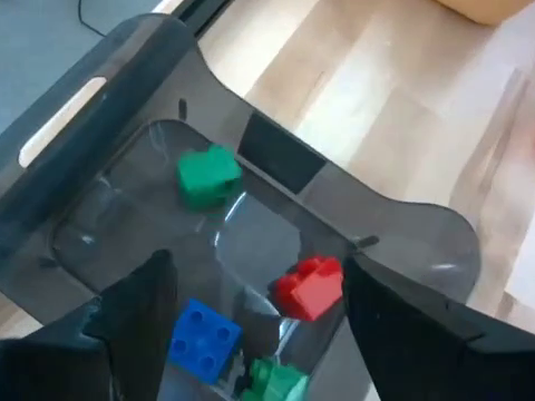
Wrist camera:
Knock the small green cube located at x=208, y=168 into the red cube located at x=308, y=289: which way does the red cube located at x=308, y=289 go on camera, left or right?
right
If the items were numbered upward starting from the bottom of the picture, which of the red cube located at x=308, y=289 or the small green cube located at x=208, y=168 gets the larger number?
the small green cube
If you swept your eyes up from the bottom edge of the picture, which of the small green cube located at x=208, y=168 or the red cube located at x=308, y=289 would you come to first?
the red cube
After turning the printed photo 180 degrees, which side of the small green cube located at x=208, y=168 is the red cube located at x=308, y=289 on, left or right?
left
